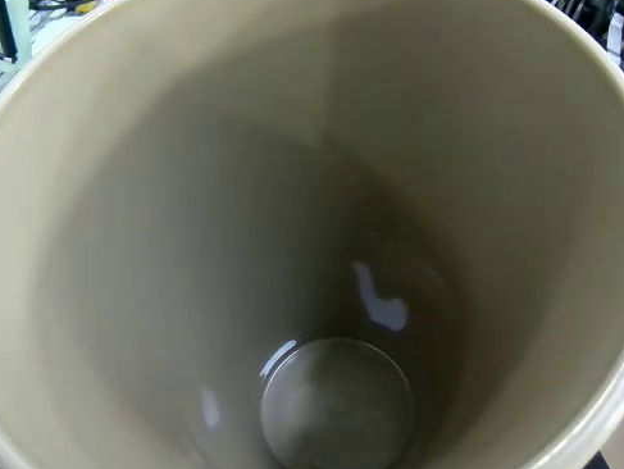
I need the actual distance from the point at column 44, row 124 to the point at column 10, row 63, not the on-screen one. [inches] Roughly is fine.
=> 28
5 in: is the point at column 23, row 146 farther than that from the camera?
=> Nope.
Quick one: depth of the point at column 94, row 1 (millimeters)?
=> 743
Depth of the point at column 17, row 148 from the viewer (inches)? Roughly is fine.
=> 4
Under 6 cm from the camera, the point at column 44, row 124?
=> Nope.
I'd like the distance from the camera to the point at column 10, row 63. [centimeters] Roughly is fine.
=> 61
